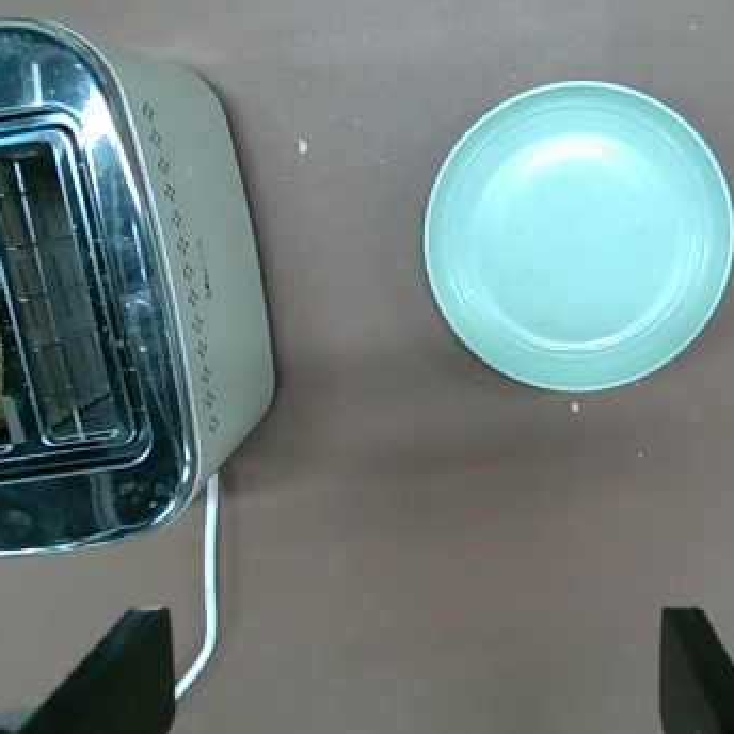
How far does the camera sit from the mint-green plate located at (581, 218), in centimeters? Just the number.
54.2
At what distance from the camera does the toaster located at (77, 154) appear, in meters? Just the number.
0.363
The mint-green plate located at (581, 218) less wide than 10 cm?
No.
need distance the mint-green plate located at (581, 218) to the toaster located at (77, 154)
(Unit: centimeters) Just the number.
30.4
